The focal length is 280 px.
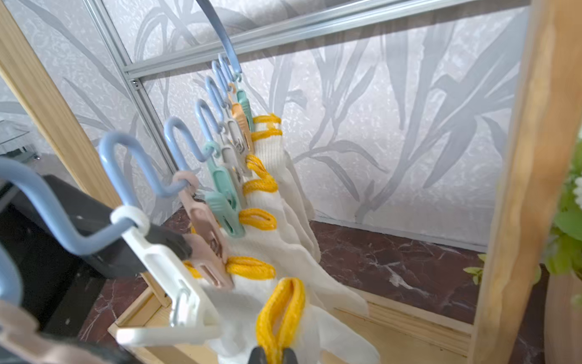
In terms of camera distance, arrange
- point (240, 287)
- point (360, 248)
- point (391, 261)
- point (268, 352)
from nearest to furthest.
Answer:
point (268, 352) → point (240, 287) → point (391, 261) → point (360, 248)

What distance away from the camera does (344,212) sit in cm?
67.6

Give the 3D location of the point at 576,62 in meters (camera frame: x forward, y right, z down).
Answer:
(0.098, 0.089, -0.034)

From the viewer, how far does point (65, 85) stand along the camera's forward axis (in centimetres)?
66.0

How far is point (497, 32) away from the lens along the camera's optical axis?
391 millimetres

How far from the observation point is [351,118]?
0.549 meters

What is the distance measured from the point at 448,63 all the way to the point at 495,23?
6.2 cm

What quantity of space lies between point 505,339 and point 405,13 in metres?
0.366

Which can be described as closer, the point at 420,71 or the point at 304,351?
the point at 304,351

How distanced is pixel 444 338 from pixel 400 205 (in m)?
0.257

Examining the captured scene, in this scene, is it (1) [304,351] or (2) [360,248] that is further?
(2) [360,248]

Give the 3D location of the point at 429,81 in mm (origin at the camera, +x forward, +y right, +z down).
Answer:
(457, 209, -141)

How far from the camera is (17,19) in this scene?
0.581 meters

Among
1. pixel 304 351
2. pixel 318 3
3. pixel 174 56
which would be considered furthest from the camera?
pixel 174 56

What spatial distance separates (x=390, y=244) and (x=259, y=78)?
41.1 cm

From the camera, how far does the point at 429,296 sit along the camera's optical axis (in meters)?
0.468

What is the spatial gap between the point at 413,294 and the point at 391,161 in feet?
0.736

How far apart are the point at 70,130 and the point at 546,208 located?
51.7cm

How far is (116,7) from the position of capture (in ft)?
2.232

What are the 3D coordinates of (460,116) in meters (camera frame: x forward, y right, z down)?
(0.462, 0.257, -0.092)

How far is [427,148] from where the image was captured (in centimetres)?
51.1

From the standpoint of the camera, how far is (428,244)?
1.806ft
